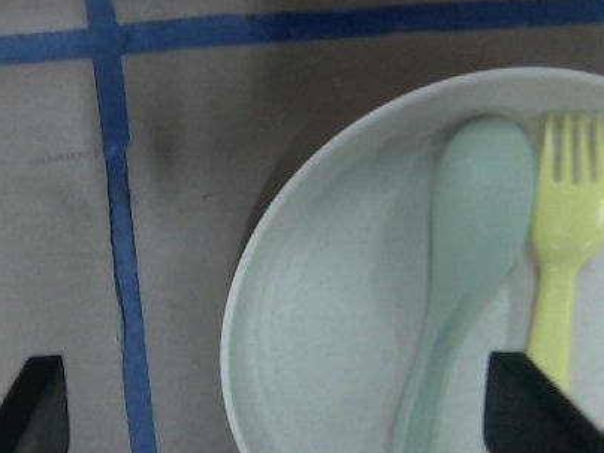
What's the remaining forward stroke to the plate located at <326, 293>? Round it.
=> Around 10 centimetres forward.
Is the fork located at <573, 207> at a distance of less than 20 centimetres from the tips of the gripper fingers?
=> Yep
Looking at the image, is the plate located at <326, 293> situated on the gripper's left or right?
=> From what I can see, right.
